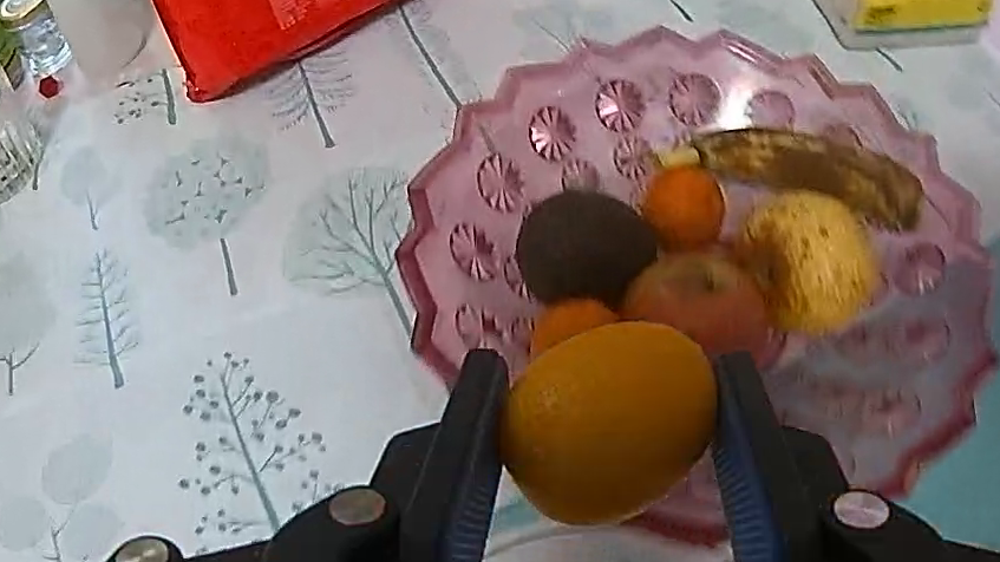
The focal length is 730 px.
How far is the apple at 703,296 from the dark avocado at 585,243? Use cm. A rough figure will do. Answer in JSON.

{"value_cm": 6}

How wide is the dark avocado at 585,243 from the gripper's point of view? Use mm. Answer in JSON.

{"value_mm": 64}

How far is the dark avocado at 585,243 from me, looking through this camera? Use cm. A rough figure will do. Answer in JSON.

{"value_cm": 32}

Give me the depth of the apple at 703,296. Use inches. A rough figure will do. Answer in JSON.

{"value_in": 12}

